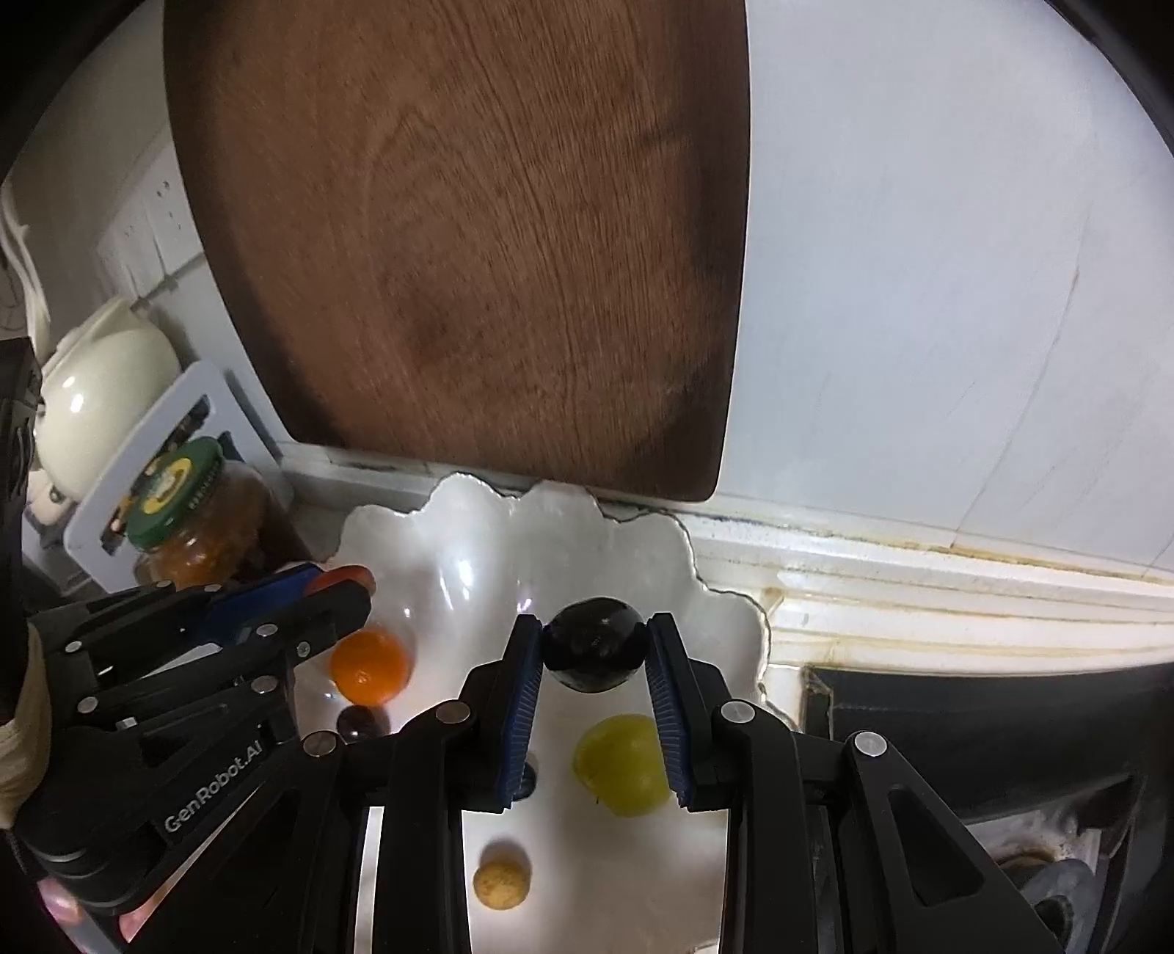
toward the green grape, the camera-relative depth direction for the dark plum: farther
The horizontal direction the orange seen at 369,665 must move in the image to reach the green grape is right.
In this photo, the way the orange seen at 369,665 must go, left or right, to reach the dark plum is right.
